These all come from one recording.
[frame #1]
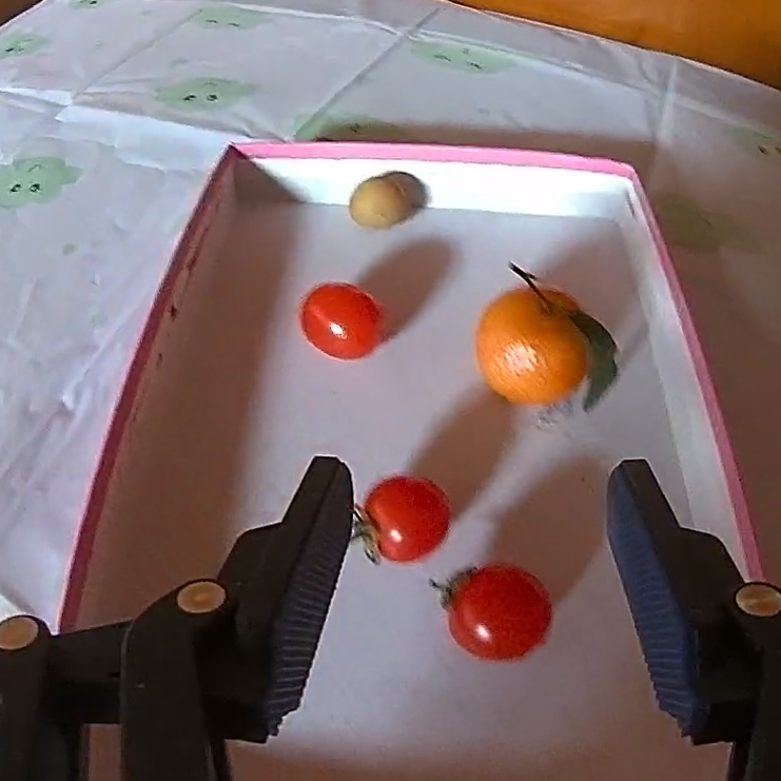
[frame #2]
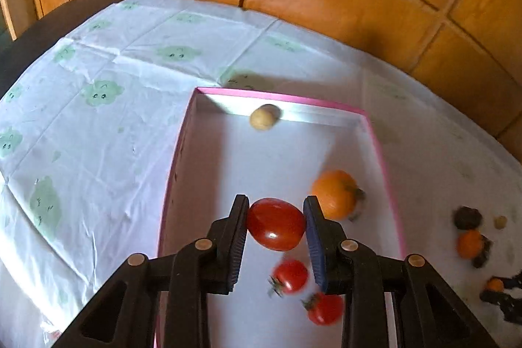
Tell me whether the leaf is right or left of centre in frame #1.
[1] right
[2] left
1
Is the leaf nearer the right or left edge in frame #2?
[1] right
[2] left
1
